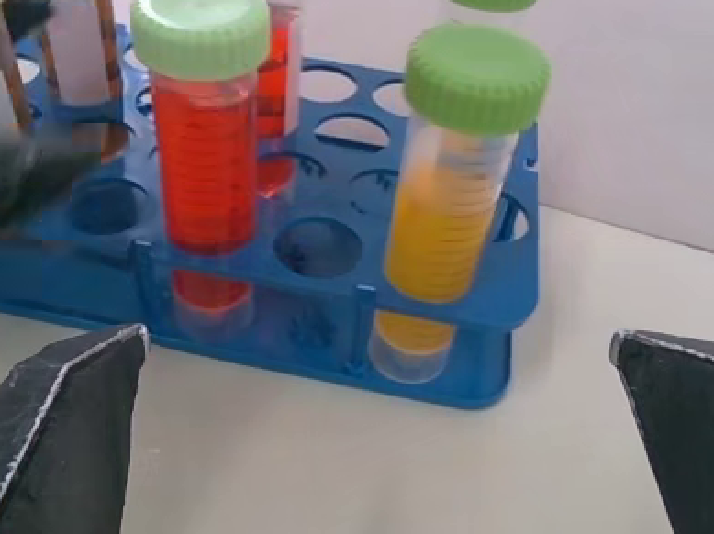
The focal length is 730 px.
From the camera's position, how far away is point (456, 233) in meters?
0.202

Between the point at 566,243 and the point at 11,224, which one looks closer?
the point at 11,224

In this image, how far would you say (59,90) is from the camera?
0.876ft

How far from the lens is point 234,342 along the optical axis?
24.9 cm

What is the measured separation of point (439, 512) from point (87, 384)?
167 mm

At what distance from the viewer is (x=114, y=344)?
0.286 feet

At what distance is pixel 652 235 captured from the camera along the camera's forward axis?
0.324 meters

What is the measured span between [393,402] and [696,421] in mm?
169

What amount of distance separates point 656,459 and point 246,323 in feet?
0.563

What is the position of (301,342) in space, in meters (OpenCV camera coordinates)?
(-0.019, 0.026, 0.246)

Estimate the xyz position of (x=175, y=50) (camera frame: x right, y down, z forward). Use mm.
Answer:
(-44, -53, 175)

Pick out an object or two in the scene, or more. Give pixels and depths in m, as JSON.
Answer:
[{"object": "green cap", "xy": [478, 79], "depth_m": 0.172}]

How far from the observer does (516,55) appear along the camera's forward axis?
0.178 meters

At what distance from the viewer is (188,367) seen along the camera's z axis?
248 millimetres

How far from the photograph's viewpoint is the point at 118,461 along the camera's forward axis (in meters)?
0.087

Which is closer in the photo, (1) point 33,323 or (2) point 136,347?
(2) point 136,347

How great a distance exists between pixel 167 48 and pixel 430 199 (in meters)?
0.077
